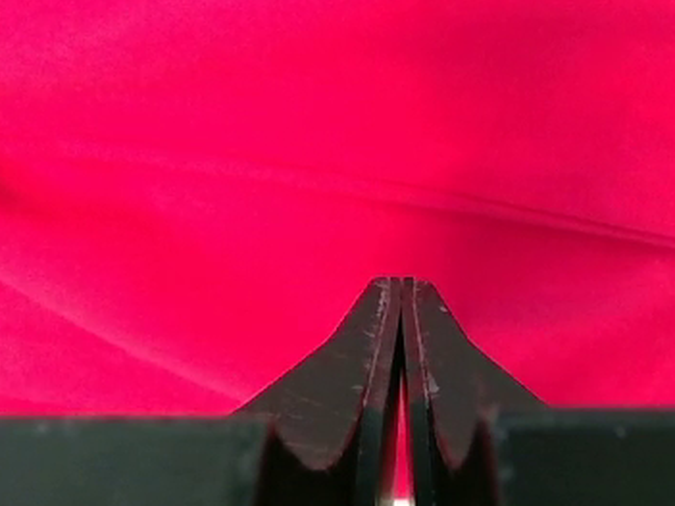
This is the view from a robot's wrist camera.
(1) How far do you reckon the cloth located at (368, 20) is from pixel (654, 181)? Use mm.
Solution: 83 mm.
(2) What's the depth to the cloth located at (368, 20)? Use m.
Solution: 0.178 m.
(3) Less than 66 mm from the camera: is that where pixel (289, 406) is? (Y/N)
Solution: N.
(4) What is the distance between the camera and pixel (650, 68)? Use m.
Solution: 0.180 m.
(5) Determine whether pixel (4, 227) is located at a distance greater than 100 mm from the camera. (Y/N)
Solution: Y.
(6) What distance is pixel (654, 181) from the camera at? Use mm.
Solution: 187 mm.
